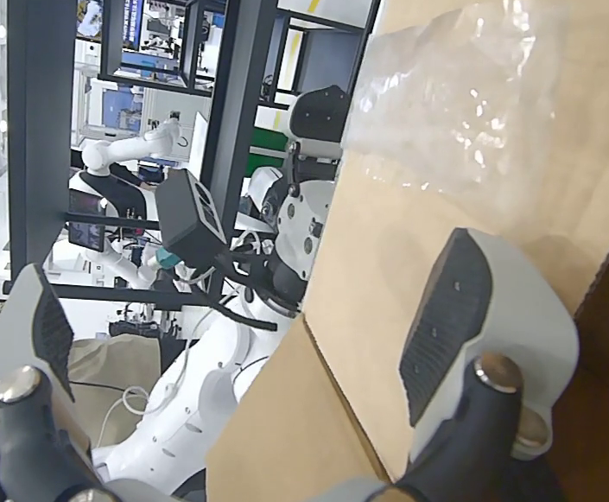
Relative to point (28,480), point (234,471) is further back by 16.1 centimeters.
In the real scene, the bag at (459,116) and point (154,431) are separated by 39.4 centimeters, point to point.
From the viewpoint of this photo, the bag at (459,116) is 12.2 centimeters away.
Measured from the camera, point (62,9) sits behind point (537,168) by 53.7 centimeters.
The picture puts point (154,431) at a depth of 39.6 centimeters.
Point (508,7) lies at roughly 10.5 centimeters from the camera.
